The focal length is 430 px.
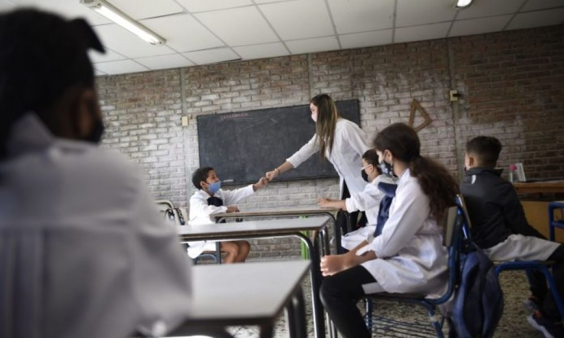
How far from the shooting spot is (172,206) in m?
4.61

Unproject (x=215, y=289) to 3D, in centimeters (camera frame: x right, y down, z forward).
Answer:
(-14, 25, 90)

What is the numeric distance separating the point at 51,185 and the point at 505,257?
215cm

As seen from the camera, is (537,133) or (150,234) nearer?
(150,234)

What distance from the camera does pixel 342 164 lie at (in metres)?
3.73

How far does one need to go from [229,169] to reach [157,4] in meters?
2.35

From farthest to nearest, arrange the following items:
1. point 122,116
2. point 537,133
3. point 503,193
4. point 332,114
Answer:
point 122,116 > point 537,133 > point 332,114 > point 503,193

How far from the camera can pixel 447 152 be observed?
5297 mm

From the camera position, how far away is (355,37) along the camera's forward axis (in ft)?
16.7

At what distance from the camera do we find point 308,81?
555 cm

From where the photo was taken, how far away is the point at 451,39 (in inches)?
210

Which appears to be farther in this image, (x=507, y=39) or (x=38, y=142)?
(x=507, y=39)

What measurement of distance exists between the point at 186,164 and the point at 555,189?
4272 mm

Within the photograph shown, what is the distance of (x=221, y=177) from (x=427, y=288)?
13.7ft

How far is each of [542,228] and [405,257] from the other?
310 centimetres

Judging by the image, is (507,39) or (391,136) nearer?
(391,136)

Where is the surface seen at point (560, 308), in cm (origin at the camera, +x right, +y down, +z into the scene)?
(135, 68, 207)

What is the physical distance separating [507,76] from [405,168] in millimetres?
4019

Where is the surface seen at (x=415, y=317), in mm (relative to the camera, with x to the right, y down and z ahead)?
(883, 984, 2824)

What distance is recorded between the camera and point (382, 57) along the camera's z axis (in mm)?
5426

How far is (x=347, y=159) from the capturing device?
371 centimetres

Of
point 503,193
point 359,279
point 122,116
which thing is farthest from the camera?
point 122,116

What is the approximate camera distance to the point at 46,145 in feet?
1.85
